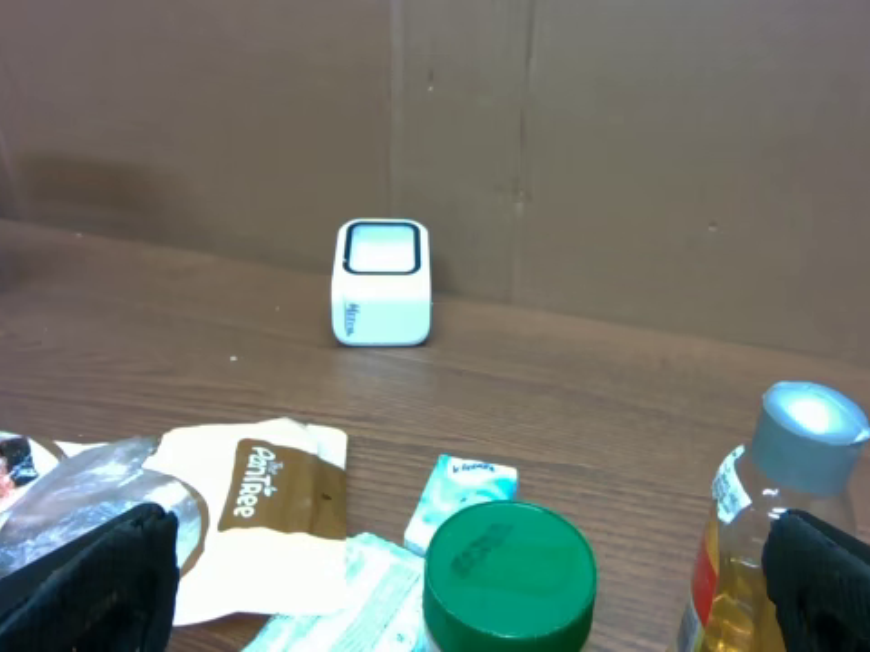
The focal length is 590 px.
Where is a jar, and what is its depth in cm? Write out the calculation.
Pixel: (510, 573)
Edge pixels: (425, 576), (595, 576)
Size in the image = 595 − 425 = 170 px
Physical size ≈ 6.2 cm
Distance = focal length × physical size / size in the image = 590 × 6.2 / 170 = 21.5 cm
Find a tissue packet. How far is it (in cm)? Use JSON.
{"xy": [468, 482], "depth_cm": 34.3}
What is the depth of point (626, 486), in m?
0.386
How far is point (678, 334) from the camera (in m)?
0.603
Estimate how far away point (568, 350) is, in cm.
56.0
